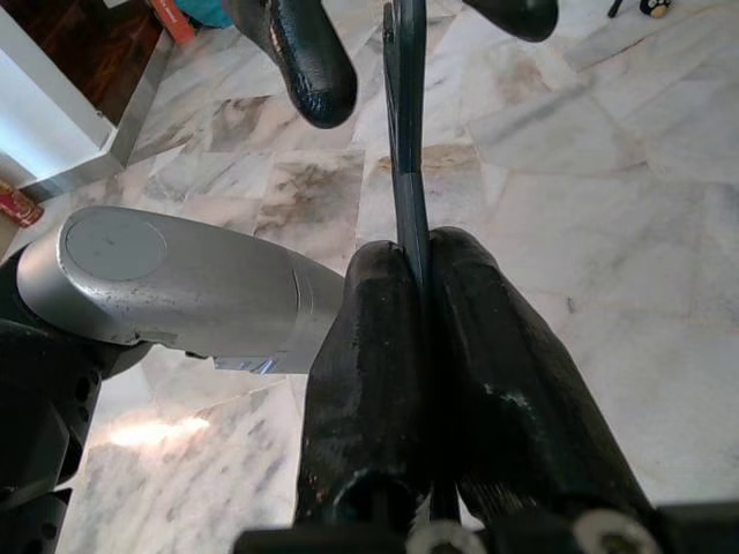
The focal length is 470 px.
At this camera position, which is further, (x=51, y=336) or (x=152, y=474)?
(x=152, y=474)

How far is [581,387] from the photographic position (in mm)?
70

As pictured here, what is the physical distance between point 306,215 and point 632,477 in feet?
3.576

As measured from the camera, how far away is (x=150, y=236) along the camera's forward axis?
259mm

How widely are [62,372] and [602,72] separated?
122.1 cm

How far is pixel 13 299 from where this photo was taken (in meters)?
0.238

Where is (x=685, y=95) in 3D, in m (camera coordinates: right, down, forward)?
(0.650, -0.370, 0.958)

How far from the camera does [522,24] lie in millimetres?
127

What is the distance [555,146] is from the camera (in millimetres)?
999

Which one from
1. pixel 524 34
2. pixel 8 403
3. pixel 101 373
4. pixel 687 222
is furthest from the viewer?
pixel 687 222

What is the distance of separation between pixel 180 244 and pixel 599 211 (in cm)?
85.5

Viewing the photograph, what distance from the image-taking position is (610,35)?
3.793ft

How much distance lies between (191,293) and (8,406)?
9.3 centimetres

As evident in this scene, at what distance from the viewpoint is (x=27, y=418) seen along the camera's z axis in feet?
0.638

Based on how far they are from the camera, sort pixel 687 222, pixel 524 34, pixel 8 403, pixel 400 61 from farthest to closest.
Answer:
pixel 687 222, pixel 8 403, pixel 524 34, pixel 400 61

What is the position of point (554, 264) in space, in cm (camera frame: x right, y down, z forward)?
(35.2, -1.7, 88.9)

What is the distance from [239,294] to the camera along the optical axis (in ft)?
0.896

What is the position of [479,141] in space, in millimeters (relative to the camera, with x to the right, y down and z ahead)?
(258, -313, 1097)

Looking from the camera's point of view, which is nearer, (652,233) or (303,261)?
(303,261)

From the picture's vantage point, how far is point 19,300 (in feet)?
0.784

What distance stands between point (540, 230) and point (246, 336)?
766 mm

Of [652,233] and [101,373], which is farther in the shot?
[652,233]

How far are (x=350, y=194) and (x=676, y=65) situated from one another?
2.519 feet
